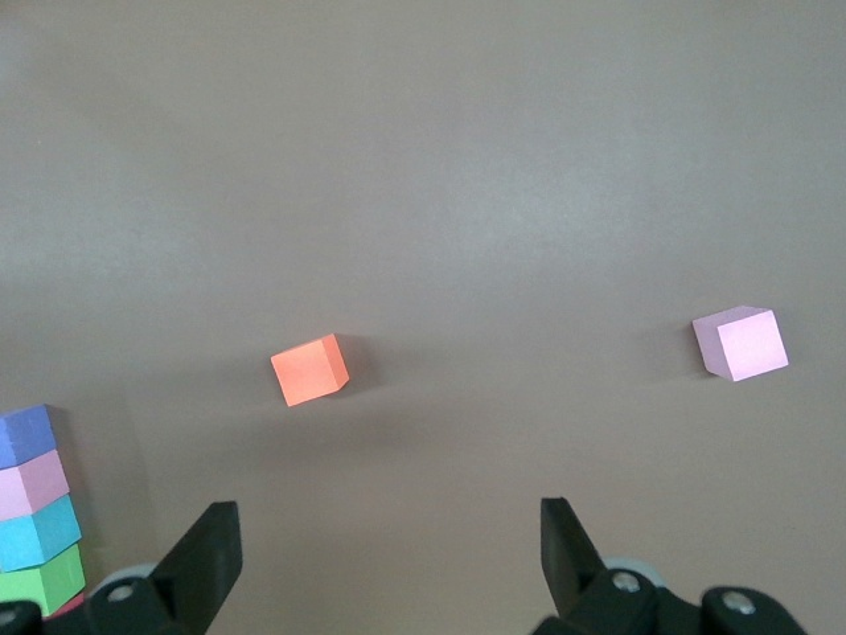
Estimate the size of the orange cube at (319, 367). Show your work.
True span ≈ 7.5 cm
Endpoints: (280, 382), (343, 359)
Apparent span = √((343 − 280)² + (382 − 359)²) = 67 px
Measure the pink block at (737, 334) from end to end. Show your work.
True span ≈ 7.4 cm
Endpoints: (730, 310), (750, 376)
Apparent span = √((750 − 730)² + (376 − 310)²) = 69 px
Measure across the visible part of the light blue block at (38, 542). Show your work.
True span ≈ 6.0 cm
Endpoints: (27, 516), (46, 562)
Apparent span = √((46 − 27)² + (562 − 516)²) = 50 px
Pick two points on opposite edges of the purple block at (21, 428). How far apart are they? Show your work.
True span ≈ 6.0 cm
Endpoints: (17, 411), (29, 459)
Apparent span = √((29 − 17)² + (459 − 411)²) = 49 px
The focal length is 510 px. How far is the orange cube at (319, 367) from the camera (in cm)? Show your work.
Distance = focal length × true span ÷ apparent span = 510 × 7.5 ÷ 67 = 57.1 cm
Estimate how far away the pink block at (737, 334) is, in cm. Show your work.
Distance = focal length × true span ÷ apparent span = 510 × 7.4 ÷ 69 = 54.7 cm
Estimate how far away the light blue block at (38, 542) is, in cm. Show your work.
Distance = focal length × true span ÷ apparent span = 510 × 6.0 ÷ 50 = 61.2 cm
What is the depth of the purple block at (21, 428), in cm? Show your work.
Distance = focal length × true span ÷ apparent span = 510 × 6.0 ÷ 49 = 62.4 cm
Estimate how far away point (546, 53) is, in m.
0.568
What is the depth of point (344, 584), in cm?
64.8
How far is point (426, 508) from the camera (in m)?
0.631
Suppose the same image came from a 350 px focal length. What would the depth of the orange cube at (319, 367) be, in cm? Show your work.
Distance = focal length × true span ÷ apparent span = 350 × 7.5 ÷ 67 = 39.2 cm
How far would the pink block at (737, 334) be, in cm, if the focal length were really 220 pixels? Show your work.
Distance = focal length × true span ÷ apparent span = 220 × 7.4 ÷ 69 = 23.6 cm
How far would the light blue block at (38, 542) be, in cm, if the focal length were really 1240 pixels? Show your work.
Distance = focal length × true span ÷ apparent span = 1240 × 6.0 ÷ 50 = 148.8 cm
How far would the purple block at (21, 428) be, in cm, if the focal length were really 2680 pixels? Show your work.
Distance = focal length × true span ÷ apparent span = 2680 × 6.0 ÷ 49 = 328.2 cm
